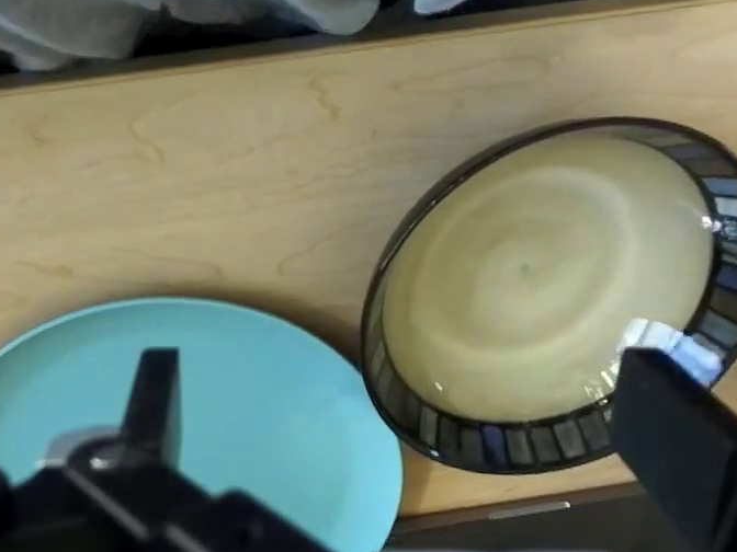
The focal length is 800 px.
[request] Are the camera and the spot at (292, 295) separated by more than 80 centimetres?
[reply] no
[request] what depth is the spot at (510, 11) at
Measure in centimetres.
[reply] 38.0 centimetres
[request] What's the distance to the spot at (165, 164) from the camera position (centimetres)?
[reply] 37.1 centimetres
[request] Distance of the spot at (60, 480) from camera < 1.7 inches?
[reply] no
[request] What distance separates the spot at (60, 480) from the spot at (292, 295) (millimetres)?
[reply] 317 millimetres
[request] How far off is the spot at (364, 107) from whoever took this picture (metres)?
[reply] 0.380 metres
